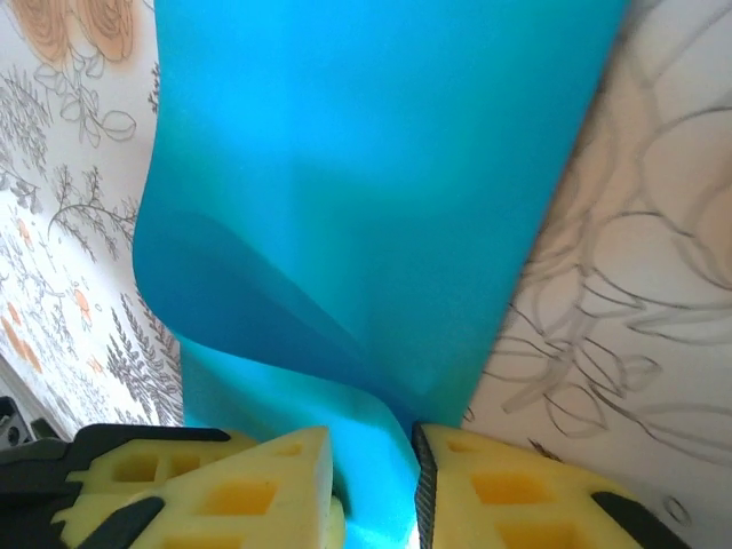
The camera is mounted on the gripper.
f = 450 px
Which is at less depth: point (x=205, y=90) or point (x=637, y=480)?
Point (x=637, y=480).
